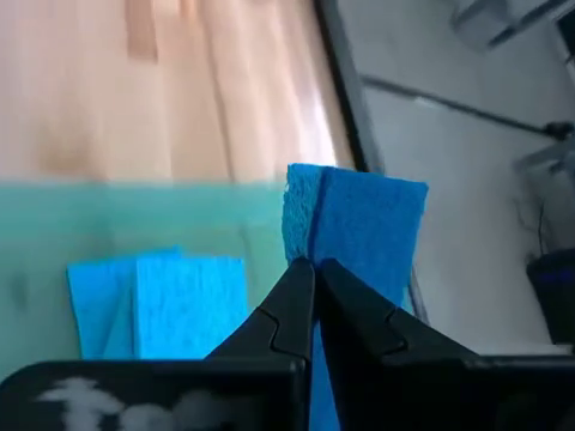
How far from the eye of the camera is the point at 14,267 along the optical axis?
0.695ft

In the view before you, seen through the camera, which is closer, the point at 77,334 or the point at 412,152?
the point at 77,334

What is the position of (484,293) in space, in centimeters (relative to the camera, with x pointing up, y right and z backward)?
(-39.0, 97.8, -193.4)

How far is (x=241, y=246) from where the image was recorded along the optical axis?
0.297 meters

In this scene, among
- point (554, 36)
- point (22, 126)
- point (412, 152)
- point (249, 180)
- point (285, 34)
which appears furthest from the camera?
point (554, 36)

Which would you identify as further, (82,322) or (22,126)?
(22,126)

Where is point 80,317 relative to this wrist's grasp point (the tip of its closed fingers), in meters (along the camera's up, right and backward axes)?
(-0.039, -0.125, -0.105)

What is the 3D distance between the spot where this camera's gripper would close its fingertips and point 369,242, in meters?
0.017

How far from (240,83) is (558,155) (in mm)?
2790

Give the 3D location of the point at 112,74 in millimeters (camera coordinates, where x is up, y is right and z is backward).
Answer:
(104, -130, -285)

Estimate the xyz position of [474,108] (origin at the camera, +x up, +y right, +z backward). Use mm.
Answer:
(731, 1277, -2643)

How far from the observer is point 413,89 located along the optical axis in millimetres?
2274

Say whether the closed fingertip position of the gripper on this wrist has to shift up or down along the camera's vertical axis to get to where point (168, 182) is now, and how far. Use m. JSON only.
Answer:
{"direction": "up", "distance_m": 0.042}

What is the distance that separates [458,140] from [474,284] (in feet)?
2.985

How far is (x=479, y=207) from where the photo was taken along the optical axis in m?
2.210

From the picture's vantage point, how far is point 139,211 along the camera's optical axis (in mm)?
261

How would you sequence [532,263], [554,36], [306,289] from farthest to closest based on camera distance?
[554,36], [532,263], [306,289]

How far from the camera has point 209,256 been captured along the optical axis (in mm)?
280

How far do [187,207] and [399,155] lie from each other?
1.805 m

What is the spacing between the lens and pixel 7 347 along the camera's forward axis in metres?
0.198

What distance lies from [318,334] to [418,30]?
2947 millimetres

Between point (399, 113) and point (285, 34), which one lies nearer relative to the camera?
point (285, 34)

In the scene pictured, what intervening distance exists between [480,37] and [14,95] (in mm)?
3596

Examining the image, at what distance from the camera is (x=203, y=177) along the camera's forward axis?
299 mm

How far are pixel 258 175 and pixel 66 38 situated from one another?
17.1 centimetres

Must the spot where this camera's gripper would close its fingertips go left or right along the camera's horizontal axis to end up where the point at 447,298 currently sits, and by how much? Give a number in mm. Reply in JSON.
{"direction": "right", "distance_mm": 715}

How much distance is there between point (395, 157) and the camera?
1.926 meters
